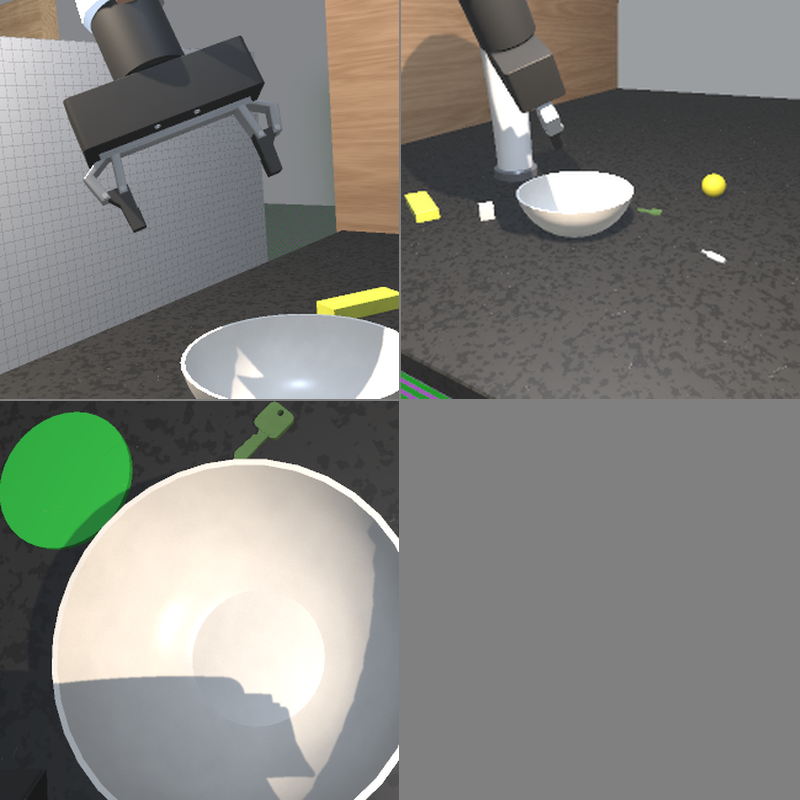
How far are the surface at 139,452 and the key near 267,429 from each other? about 8.2 centimeters
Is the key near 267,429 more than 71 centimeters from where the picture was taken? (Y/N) N
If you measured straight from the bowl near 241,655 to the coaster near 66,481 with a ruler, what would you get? about 16.0 centimeters
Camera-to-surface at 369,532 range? about 29.4 centimeters
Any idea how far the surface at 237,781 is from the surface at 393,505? about 16.5 centimeters
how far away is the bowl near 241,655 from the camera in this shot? about 34.8 centimeters
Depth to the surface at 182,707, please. about 35.0 centimeters
